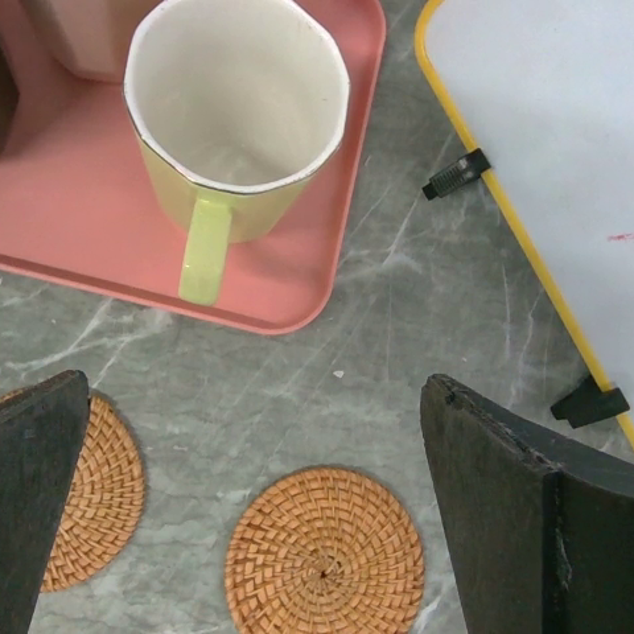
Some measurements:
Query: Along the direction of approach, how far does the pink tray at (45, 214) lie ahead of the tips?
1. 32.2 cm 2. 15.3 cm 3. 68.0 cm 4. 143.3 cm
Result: 2.
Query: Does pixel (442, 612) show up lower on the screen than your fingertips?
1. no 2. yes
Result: 2.
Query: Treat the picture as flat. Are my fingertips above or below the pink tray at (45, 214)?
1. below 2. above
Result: 1.
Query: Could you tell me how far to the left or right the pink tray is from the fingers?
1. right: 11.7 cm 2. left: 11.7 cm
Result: 2.
